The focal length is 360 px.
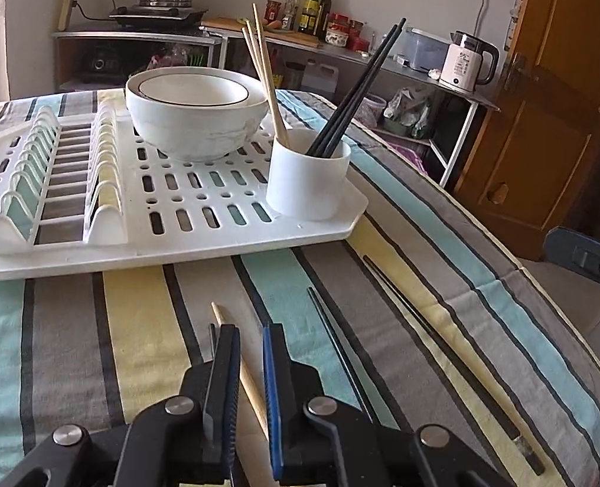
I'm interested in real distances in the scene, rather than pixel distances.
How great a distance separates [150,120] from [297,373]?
29.5cm

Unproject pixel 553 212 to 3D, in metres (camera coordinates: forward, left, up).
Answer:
(1.659, -1.423, 0.167)

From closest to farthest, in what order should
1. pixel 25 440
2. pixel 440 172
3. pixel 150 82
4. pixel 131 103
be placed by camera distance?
pixel 25 440, pixel 131 103, pixel 150 82, pixel 440 172

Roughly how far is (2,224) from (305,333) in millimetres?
225

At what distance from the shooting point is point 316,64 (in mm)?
1513

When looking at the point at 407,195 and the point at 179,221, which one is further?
the point at 407,195

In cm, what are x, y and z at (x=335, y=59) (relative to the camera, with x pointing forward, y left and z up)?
(154.7, -18.5, 86.0)

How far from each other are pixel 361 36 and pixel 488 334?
1.62m

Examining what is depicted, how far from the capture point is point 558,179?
1540 mm

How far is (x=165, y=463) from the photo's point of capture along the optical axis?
0.06 metres

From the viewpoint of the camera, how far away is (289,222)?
1.016 feet

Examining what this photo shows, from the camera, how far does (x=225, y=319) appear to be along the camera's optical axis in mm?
229

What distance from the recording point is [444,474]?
5.8cm

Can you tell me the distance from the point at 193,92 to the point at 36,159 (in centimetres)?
19.4

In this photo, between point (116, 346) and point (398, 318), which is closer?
point (116, 346)

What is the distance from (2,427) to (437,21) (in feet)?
6.44

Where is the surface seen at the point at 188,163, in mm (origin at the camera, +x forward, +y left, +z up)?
(365, 117, 85)

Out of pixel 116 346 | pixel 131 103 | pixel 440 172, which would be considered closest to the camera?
pixel 116 346

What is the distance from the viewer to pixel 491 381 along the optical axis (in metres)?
0.24

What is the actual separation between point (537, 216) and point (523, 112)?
62.3 centimetres

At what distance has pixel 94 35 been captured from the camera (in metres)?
1.08

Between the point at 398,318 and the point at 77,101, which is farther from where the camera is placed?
the point at 77,101

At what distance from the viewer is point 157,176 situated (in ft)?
1.09
